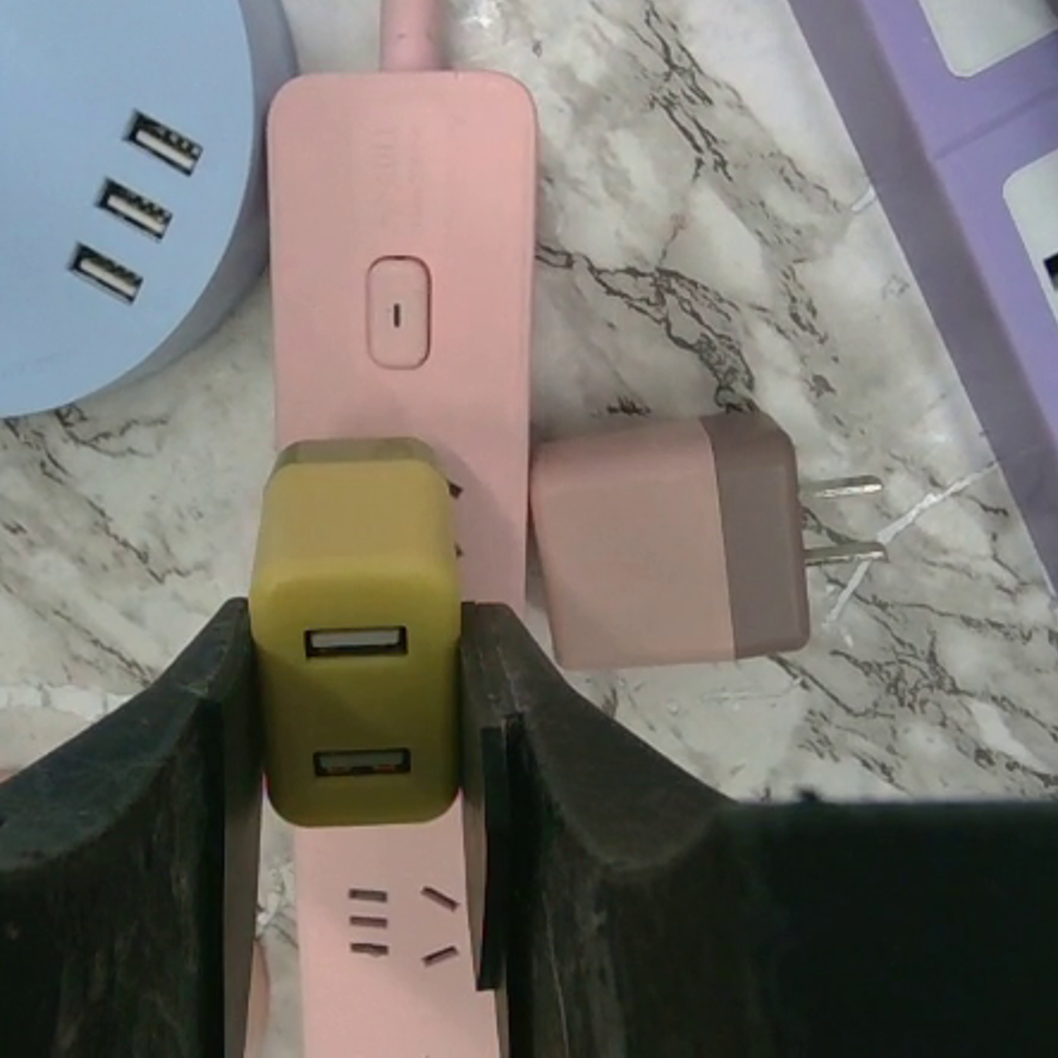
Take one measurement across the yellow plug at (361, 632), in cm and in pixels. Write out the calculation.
True span: about 2.5 cm
Opposite edges: (254, 632), (459, 632)
Span in the image = 459 - 254 = 205 px
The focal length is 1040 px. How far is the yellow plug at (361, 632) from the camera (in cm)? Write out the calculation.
Distance from the camera = focal length * true span / span in the image = 1040 * 2.5 / 205 = 12.7 cm
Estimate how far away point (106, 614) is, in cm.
22.5
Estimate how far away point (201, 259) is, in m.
0.173
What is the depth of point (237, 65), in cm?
16.4
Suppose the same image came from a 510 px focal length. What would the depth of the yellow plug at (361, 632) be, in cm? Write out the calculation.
Distance from the camera = focal length * true span / span in the image = 510 * 2.5 / 205 = 6.2 cm
